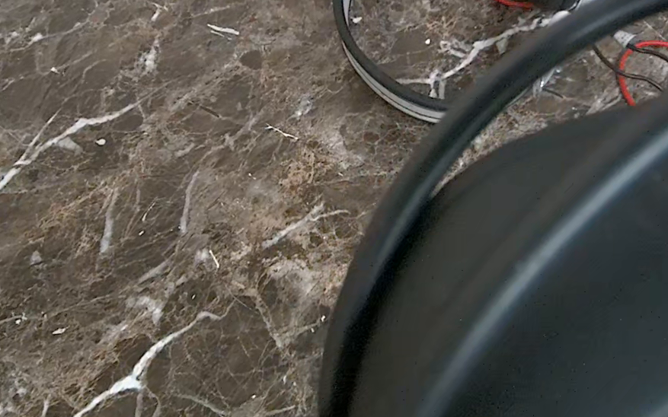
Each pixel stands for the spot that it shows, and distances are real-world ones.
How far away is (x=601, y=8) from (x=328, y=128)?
28.7 cm

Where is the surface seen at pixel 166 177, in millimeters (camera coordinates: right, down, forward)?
(-116, -22, 357)

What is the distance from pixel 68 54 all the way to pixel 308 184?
21.2cm

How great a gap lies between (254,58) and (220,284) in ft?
0.516

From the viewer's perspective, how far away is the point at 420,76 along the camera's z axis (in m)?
0.368

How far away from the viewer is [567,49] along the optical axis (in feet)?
0.265

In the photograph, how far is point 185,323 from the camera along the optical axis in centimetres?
33.2

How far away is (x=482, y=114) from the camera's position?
82 mm

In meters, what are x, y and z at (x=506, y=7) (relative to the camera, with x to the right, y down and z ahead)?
(0.133, -0.146, 0.381)

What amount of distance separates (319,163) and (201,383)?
0.149 m

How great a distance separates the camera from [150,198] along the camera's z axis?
354mm

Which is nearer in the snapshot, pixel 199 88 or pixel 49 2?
pixel 199 88

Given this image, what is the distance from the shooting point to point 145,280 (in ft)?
1.114

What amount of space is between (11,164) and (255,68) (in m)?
0.183

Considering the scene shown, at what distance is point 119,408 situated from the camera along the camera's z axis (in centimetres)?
32.1

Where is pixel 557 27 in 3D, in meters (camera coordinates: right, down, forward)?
(0.036, -0.028, 0.081)

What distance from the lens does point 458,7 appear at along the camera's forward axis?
15.07 inches

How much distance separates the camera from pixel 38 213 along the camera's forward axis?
355mm

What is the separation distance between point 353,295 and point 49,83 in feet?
1.248
